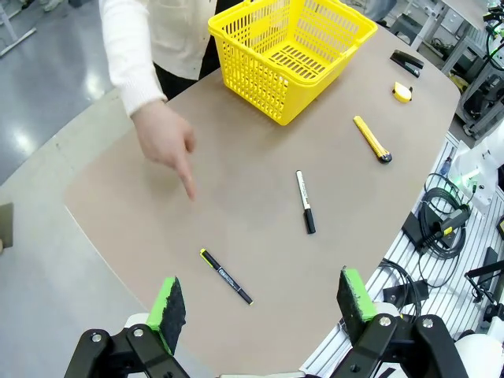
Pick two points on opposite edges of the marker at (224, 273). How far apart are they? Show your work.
Physical size ≈ 13.4 cm
Endpoints: (200, 250), (253, 302)
Apparent size = sqrt((253 - 200)^2 + (302 - 250)^2) = 74 px
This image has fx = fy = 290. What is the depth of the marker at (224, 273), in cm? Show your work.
Distance from the camera = focal length * physical size / apparent size = 290 * 13.4 / 74 = 52.5 cm
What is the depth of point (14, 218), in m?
1.272
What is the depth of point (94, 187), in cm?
53.6
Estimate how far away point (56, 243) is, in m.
1.264
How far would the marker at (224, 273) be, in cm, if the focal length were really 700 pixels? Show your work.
Distance from the camera = focal length * physical size / apparent size = 700 * 13.4 / 74 = 126.8 cm
